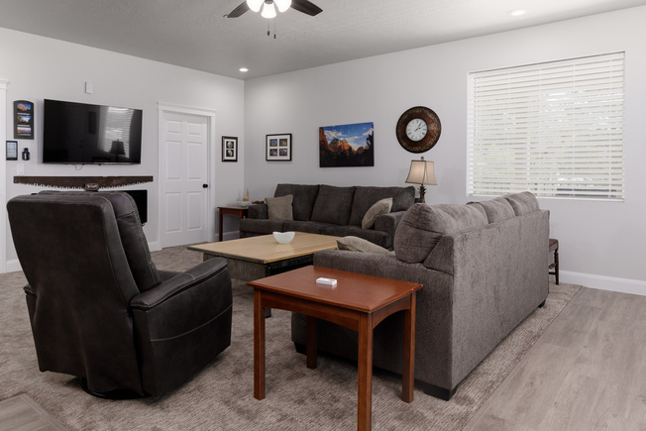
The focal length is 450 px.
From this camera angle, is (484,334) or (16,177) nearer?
(484,334)

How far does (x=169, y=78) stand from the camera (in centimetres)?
609

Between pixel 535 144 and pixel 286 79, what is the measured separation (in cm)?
357

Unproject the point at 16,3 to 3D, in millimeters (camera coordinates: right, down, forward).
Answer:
(-2786, -1919, 3598)

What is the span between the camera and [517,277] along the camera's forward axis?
10.7 ft

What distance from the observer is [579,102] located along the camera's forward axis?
474cm

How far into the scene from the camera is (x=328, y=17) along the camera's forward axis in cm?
428

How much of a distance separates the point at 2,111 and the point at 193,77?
8.87 ft

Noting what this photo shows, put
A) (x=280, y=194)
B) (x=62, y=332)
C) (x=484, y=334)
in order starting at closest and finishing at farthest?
(x=62, y=332) < (x=484, y=334) < (x=280, y=194)

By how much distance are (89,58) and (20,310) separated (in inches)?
126

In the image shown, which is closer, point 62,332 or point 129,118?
point 62,332

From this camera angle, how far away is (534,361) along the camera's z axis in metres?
2.95

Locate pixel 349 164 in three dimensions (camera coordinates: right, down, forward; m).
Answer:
(0.33, -0.72, 6.28)

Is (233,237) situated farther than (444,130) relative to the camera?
Yes

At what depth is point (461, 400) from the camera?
2407 mm

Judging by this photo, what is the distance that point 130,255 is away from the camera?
79.4 inches

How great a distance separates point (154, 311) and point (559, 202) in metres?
4.33

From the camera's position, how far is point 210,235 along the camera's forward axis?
698 centimetres

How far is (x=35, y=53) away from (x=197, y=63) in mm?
2112

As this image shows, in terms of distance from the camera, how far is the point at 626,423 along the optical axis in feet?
7.54

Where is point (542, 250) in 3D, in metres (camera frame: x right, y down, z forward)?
(1.71, 0.25, 3.85)

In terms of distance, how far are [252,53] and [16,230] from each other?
4.17 metres

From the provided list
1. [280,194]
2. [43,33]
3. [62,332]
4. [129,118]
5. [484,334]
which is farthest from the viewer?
[280,194]
